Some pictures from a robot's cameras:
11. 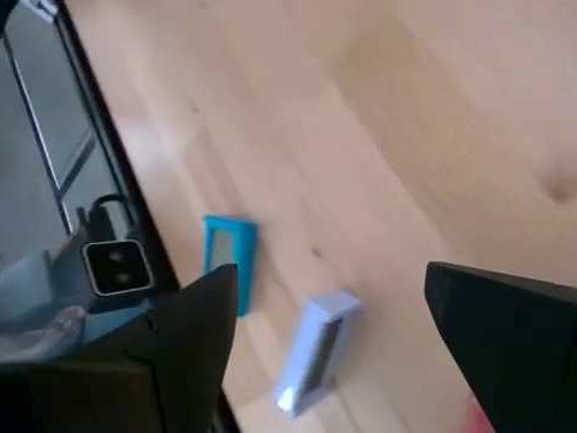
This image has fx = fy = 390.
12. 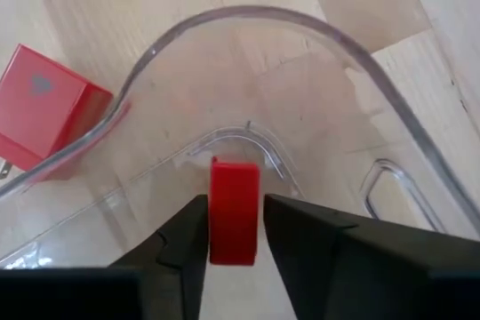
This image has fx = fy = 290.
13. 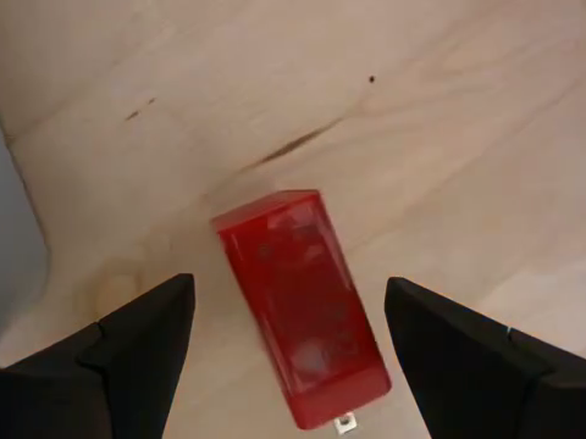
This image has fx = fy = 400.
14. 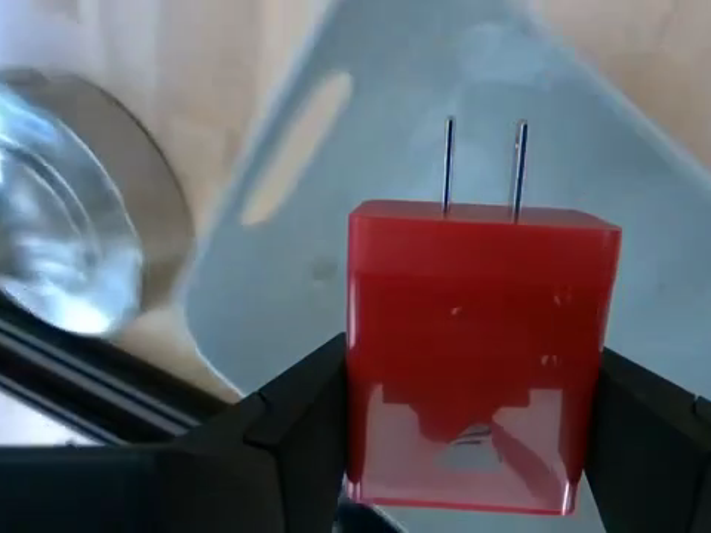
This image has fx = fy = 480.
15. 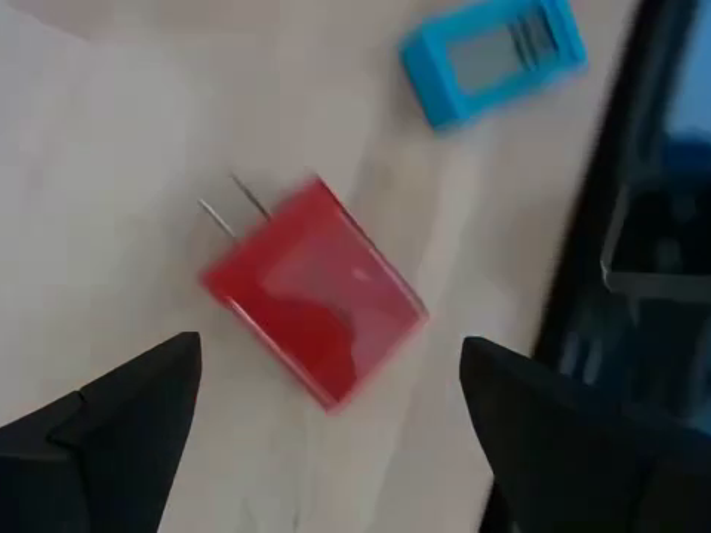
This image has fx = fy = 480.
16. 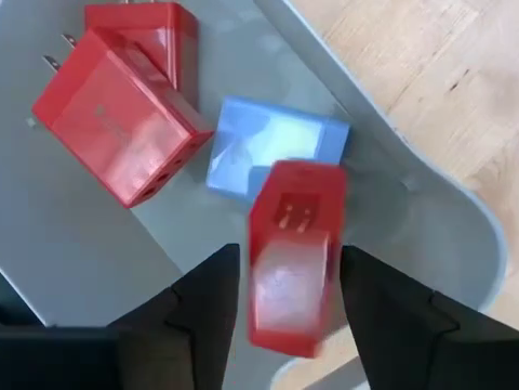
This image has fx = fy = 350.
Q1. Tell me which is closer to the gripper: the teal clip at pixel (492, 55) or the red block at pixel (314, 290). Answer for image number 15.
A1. It's the red block.

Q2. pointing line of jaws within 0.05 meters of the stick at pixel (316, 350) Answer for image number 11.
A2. No

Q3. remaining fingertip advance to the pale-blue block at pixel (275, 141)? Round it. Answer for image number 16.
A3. About 0.05 meters, forward only.

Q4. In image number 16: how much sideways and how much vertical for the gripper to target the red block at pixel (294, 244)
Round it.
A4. 0.00 meters right and 0.01 meters up.

